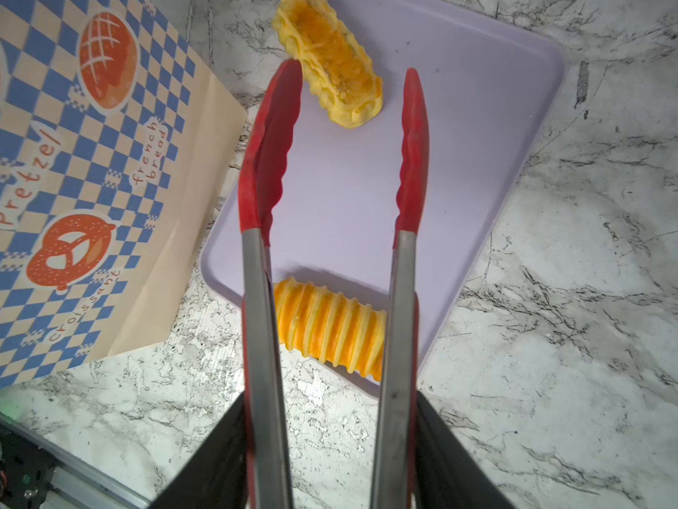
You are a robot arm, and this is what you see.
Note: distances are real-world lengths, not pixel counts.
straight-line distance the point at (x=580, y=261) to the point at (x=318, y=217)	26.6 cm.
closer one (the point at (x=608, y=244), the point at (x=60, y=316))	The point at (x=60, y=316).
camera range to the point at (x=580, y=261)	28.3 cm.
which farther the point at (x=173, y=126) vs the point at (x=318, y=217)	The point at (x=318, y=217).
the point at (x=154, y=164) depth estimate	22.8 cm.
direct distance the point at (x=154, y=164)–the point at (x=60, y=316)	12.7 cm.
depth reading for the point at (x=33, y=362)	20.6 cm.
